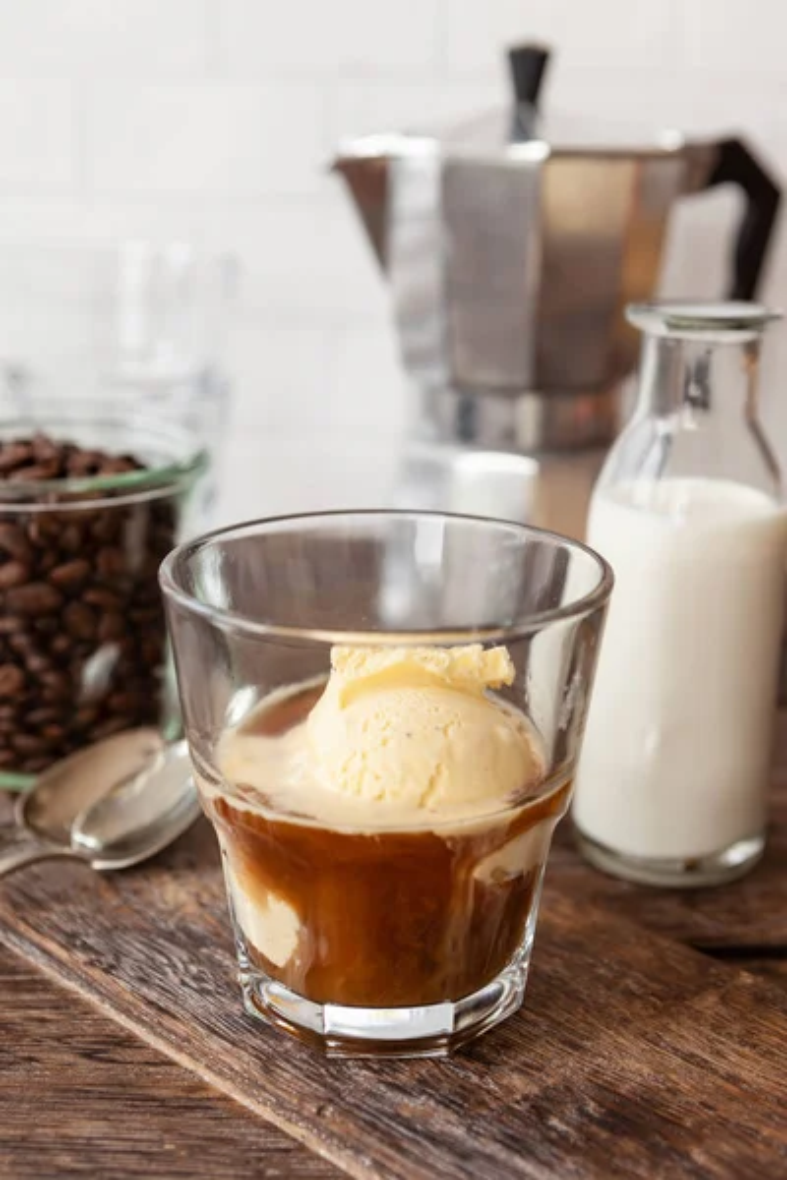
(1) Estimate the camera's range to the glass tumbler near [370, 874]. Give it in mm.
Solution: About 448mm
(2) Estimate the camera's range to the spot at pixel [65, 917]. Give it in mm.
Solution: About 513mm
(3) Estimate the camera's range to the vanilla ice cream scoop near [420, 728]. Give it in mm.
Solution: About 459mm
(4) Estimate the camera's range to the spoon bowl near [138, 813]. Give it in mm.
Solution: About 547mm
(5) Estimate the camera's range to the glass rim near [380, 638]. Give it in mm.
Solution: About 426mm
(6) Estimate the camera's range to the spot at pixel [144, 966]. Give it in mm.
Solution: About 493mm
